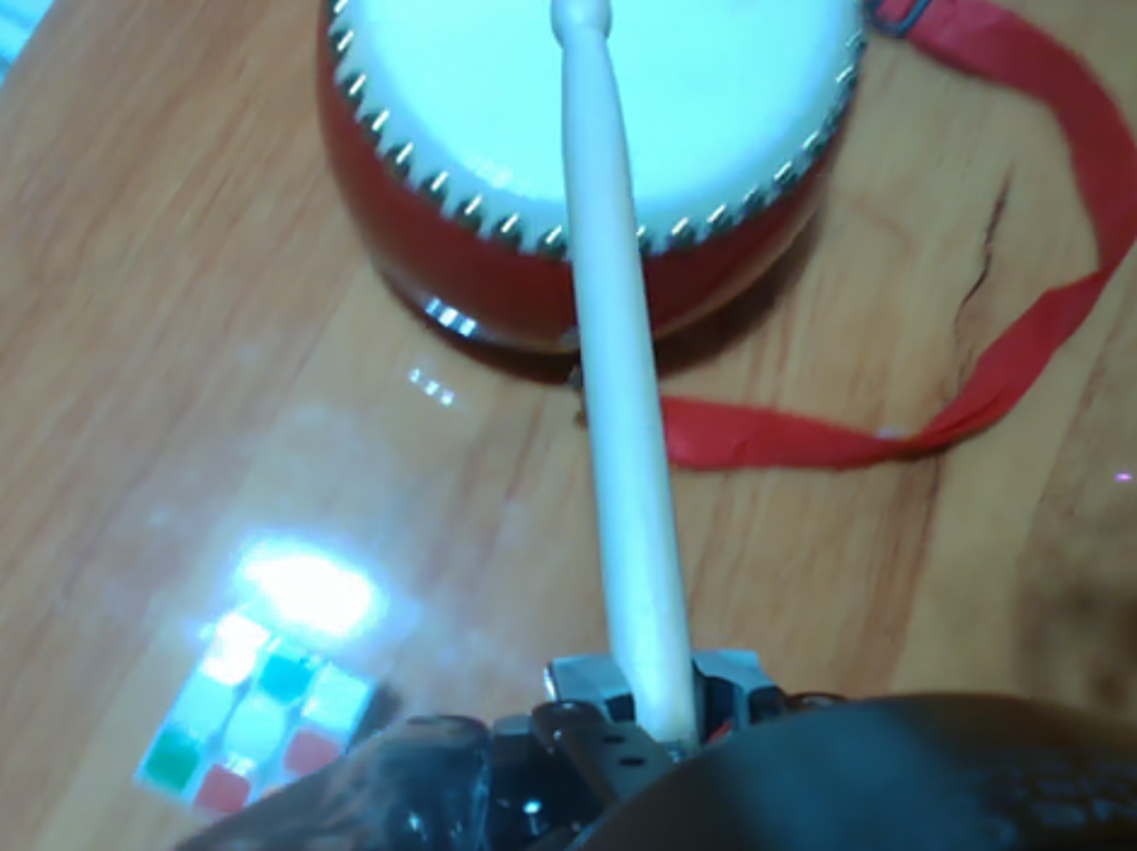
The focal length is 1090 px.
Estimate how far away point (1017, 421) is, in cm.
42.2
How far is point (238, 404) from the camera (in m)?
0.419
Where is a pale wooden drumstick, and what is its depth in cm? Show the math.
Pixel: (613, 363)
Opposite edges: (585, 379), (654, 370)
Size in the image = sqrt((654 - 585)^2 + (379 - 370)^2) = 70 px
True size ≈ 1.3 cm
Distance from the camera = focal length * true size / size in the image = 1090 * 1.3 / 70 = 20.2 cm
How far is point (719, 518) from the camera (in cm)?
41.3
